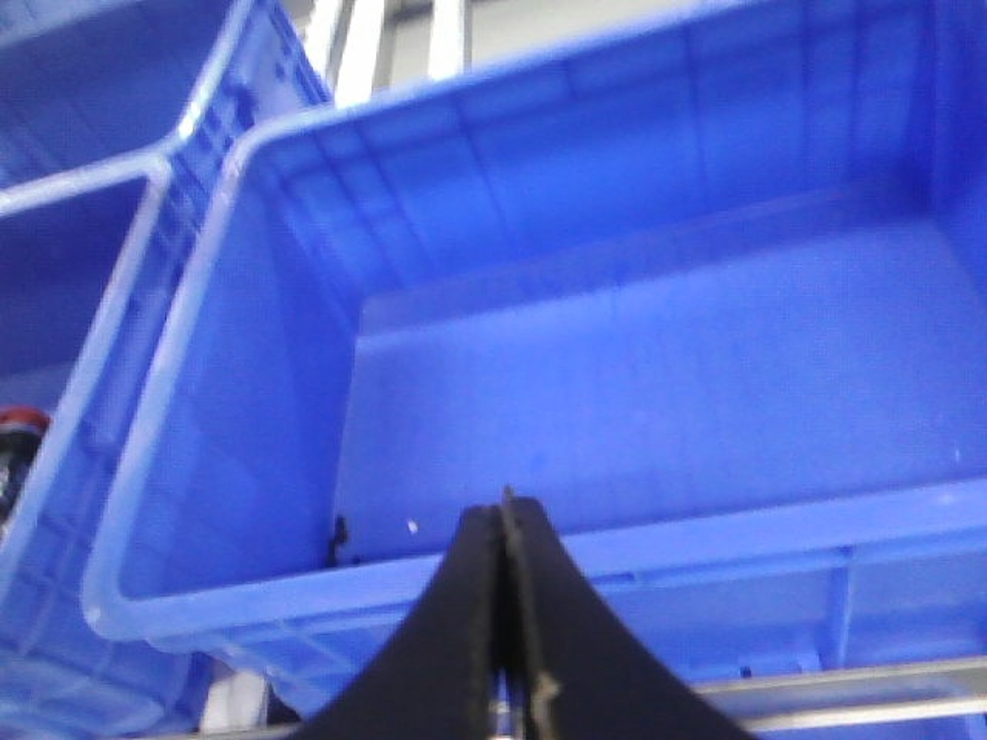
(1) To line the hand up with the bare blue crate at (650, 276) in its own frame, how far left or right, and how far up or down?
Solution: 10.6 cm right, then 6.5 cm down.
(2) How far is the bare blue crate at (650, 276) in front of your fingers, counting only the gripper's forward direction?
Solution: 41.6 cm.
